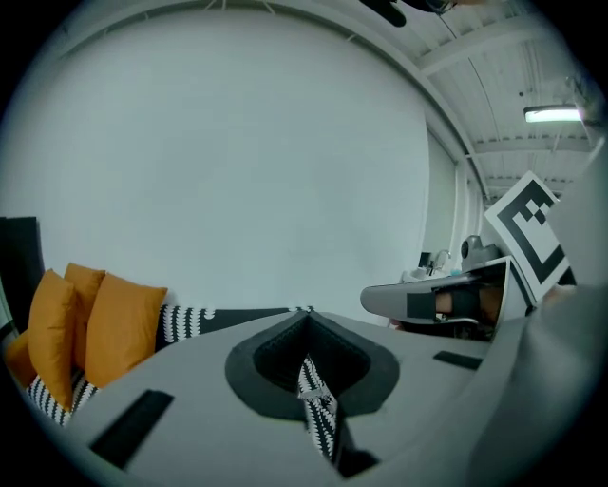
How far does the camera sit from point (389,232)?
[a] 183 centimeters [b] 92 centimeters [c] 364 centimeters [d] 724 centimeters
b
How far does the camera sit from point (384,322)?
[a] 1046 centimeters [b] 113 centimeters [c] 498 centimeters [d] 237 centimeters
b
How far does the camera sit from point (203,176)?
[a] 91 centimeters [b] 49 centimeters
b
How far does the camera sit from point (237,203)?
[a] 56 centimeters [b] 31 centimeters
a
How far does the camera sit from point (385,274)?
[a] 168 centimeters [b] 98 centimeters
b
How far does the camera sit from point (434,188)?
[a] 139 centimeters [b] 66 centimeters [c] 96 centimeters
a
